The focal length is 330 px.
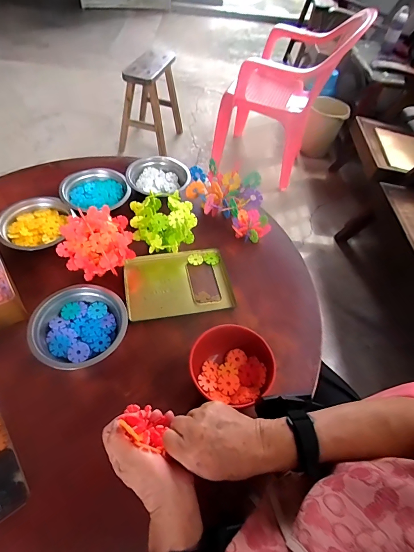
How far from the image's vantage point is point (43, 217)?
0.645 m

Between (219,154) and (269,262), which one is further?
(219,154)

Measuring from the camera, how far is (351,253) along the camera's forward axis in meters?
1.334

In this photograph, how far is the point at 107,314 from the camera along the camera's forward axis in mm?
547

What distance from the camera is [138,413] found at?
0.392 meters

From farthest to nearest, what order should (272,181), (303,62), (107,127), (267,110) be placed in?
(303,62)
(107,127)
(272,181)
(267,110)

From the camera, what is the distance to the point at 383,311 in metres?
1.170

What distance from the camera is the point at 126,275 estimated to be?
0.609m

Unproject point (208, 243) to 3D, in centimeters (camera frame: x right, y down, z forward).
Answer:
(0.3, -6.9, 69.7)

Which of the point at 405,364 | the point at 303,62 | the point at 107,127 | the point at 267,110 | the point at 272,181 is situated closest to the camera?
the point at 405,364

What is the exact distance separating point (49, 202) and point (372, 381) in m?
1.019

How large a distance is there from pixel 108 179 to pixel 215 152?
90.5 cm

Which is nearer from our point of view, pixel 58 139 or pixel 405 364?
pixel 405 364

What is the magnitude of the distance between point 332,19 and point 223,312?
220.5 cm

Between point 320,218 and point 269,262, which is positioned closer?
point 269,262

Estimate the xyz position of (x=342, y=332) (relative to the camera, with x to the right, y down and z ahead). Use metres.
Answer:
(0.468, 0.195, 1.126)

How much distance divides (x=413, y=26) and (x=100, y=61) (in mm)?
1727

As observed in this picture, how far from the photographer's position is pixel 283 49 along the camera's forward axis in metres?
2.250

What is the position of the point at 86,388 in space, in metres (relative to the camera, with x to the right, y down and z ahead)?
(-0.178, 0.166, 0.481)

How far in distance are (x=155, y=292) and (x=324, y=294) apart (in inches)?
32.96

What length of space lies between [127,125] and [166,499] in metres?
1.605

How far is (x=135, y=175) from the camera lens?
745 mm

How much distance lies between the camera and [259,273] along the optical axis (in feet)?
2.143
